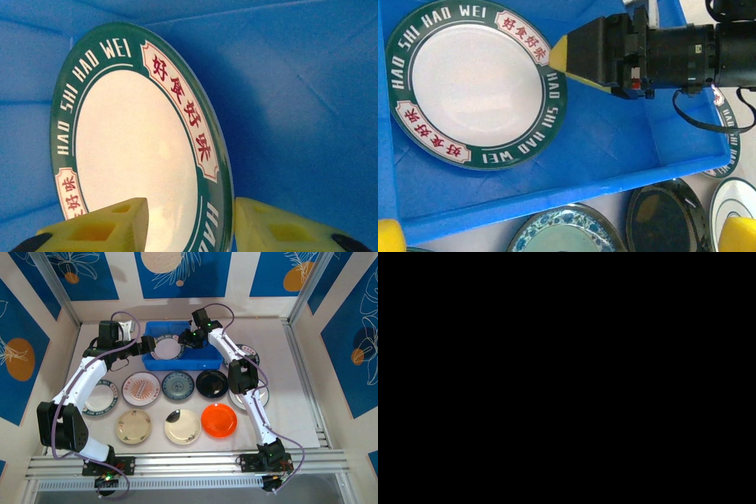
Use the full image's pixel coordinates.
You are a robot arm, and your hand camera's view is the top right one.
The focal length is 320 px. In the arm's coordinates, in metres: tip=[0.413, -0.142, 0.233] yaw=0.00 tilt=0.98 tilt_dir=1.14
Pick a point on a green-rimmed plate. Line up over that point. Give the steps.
Green-rimmed plate: pixel (471, 81)
Going straight down, the gripper lands at: (430, 247)
Error right in the image ≈ 0.013 m
Error up in the image ≈ 0.148 m
Image right, in the arm's axes = (cos(yaw), sin(yaw)) = (cos(0.00), sin(0.00)) = (1.000, 0.000)
Image up, in the arm's axes = (-sin(yaw), cos(yaw)) = (0.000, 1.000)
Move = error right × image right + error up × image up = 0.013 × (1.000, 0.000) + 0.148 × (0.000, 1.000) = (0.013, 0.148) m
New position = tip + move = (0.413, -0.142) + (0.013, 0.148) = (0.426, 0.006) m
Distance to move = √(0.013² + 0.148²) = 0.149 m
Lined up to begin with (within 0.02 m)? 0.149 ≥ 0.02, so no
